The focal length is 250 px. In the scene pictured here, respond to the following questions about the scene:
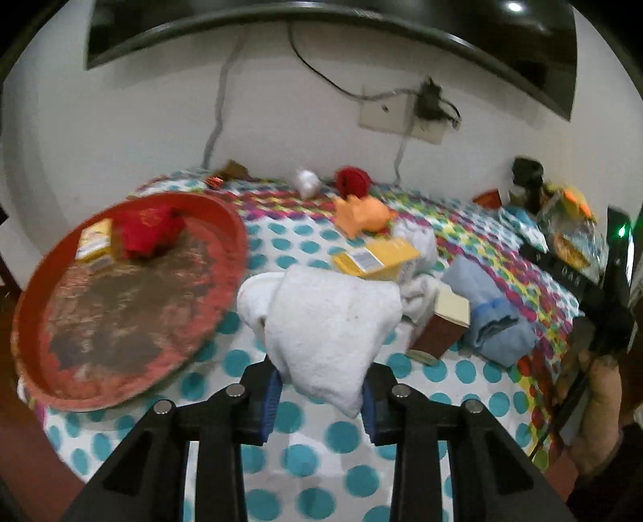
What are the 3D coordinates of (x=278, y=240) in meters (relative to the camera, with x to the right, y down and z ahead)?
(-0.048, -0.046, 0.301)

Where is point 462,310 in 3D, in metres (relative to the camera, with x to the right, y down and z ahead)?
(0.107, 0.024, 0.158)

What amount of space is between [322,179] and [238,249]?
0.974 feet

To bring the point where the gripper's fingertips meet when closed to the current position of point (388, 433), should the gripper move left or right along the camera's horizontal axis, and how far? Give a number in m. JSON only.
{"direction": "right", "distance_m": 0.022}

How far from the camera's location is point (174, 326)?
7.74 inches

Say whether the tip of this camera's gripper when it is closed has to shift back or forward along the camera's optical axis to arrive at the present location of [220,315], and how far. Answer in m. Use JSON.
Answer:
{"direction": "forward", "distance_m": 0.039}

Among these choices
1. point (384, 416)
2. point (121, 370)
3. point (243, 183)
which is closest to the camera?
point (384, 416)

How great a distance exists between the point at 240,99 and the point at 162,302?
0.368 meters

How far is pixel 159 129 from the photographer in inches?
14.01

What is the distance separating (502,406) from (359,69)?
0.511 meters

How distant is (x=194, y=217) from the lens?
318 millimetres

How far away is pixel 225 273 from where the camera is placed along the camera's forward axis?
25.1 cm

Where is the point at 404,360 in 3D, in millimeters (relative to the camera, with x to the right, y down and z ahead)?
(75, 72, 196)

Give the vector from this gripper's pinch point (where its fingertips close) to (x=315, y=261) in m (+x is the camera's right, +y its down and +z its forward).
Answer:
(-0.002, -0.053, 0.149)

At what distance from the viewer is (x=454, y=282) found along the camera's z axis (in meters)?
0.222

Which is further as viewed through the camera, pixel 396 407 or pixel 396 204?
pixel 396 204

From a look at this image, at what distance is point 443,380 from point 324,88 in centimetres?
45.6

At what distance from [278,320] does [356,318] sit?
29 millimetres

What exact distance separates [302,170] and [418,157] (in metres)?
0.241

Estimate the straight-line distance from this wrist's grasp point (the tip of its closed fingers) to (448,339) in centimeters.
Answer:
10.6

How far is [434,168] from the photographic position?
1.445 ft

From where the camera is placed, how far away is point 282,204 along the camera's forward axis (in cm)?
37.3

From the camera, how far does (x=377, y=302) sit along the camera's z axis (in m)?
0.093

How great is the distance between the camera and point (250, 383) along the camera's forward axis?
0.082 meters

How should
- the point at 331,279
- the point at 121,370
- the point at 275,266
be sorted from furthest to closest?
the point at 275,266 > the point at 121,370 > the point at 331,279

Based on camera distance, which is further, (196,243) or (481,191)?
(481,191)
